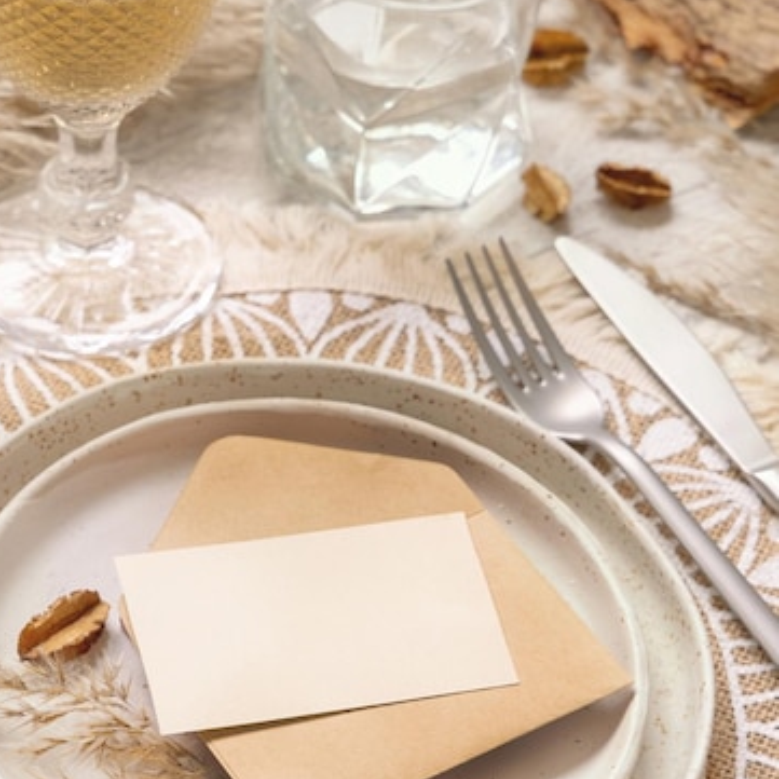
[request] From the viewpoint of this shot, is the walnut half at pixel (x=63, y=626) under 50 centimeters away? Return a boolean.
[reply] False
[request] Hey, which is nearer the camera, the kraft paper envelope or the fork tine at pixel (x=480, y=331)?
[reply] The kraft paper envelope
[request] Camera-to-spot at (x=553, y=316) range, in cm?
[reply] 90.1 centimeters
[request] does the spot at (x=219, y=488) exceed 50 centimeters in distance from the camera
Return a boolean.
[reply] True
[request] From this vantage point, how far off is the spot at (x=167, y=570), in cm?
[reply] 76.2 centimeters
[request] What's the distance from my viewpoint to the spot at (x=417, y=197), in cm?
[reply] 94.5 centimeters
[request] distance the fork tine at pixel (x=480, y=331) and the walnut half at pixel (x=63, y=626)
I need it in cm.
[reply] 19.5 centimeters
